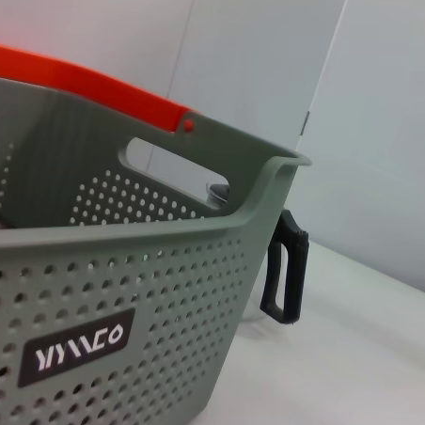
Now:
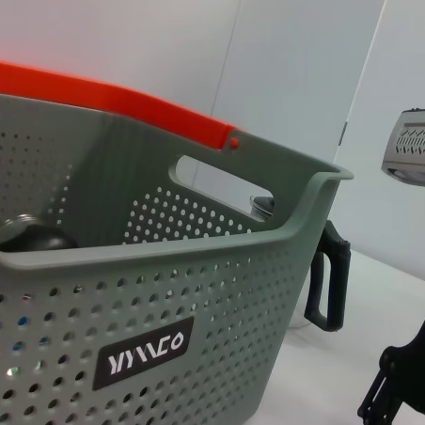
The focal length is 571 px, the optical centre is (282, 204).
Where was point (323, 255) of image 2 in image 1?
[281, 245]
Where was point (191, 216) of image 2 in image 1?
[142, 202]
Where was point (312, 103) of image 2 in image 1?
[274, 91]
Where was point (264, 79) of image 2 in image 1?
[224, 63]
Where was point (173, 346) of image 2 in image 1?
[111, 340]
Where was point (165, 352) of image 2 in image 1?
[101, 346]
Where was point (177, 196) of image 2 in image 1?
[127, 181]
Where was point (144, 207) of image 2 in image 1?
[91, 191]
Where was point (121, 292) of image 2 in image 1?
[50, 280]
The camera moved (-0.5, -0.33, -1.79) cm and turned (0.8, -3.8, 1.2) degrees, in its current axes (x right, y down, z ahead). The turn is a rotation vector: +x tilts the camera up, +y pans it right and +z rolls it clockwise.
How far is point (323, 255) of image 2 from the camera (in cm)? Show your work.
In image 1: (281, 245)
Lens distortion: small
Corrected for the turn = (281, 245) rotated by (-0.8, 3.8, -1.2) degrees = (320, 253)
Parallax in x = 320 - 323 = -3 px, too small to triangulate
Depth ≈ 57.5 cm
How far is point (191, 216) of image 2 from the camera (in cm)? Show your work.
In image 1: (142, 202)
Lens distortion: small
Corrected for the turn = (142, 202) rotated by (-0.8, 3.8, -1.2) degrees = (182, 212)
Parallax in x = 182 - 191 = -9 px, too small to triangulate
Depth ≈ 49.0 cm
